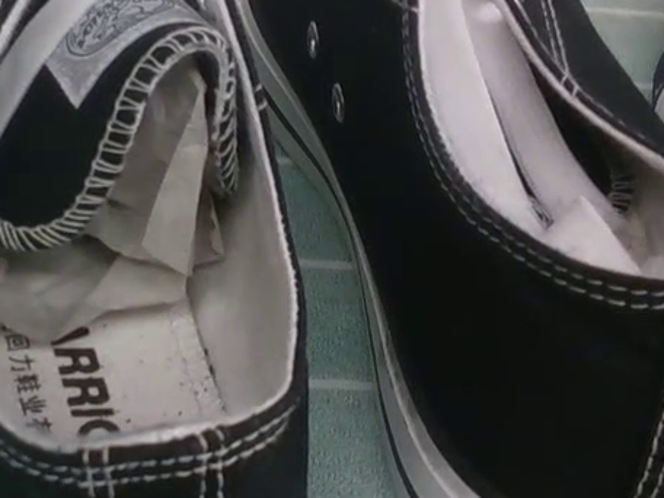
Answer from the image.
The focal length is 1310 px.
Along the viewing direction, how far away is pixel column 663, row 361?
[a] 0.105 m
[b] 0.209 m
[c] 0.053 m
[b]
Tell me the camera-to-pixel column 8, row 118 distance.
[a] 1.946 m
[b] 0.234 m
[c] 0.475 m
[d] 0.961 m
[b]
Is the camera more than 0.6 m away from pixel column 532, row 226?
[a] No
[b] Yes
[a]
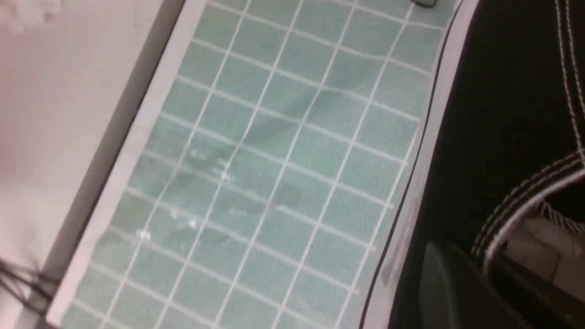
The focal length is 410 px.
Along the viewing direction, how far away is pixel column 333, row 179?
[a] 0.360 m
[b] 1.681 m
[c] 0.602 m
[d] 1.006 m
[a]
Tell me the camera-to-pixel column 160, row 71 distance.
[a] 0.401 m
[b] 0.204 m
[a]
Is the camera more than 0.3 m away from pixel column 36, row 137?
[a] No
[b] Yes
[b]
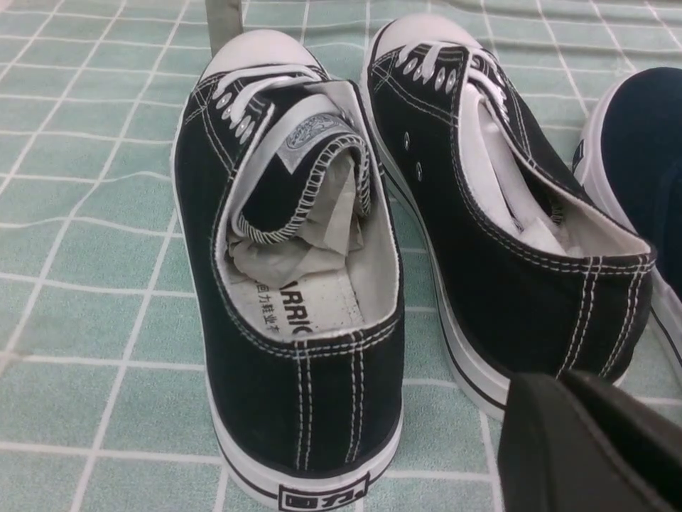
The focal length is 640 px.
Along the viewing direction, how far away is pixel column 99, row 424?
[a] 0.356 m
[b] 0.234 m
[b]
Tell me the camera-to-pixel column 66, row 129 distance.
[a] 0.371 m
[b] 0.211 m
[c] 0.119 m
[a]
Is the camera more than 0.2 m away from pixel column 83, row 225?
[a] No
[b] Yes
[b]
